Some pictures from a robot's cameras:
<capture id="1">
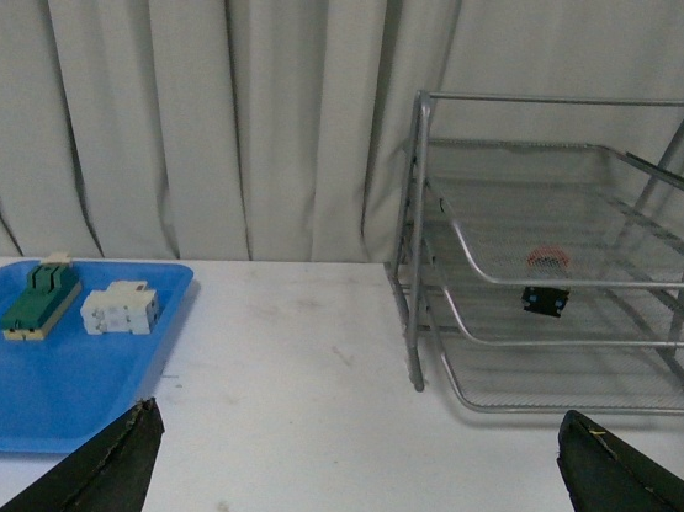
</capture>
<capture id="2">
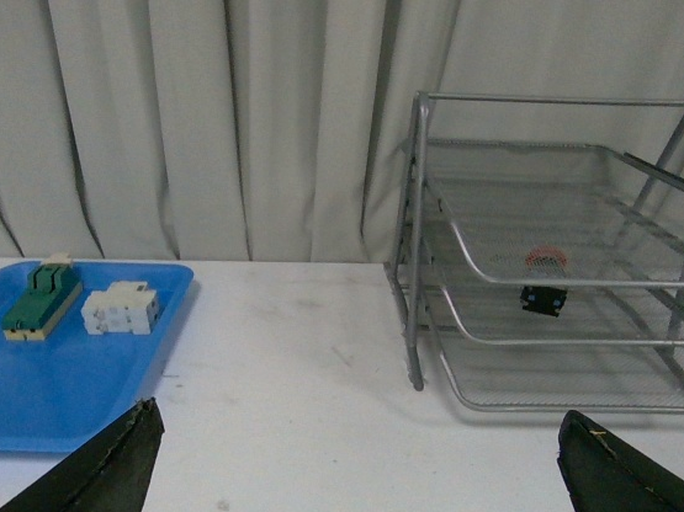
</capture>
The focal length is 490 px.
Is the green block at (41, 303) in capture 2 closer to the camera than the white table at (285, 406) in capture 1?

no

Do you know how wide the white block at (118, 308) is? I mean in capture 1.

84 mm

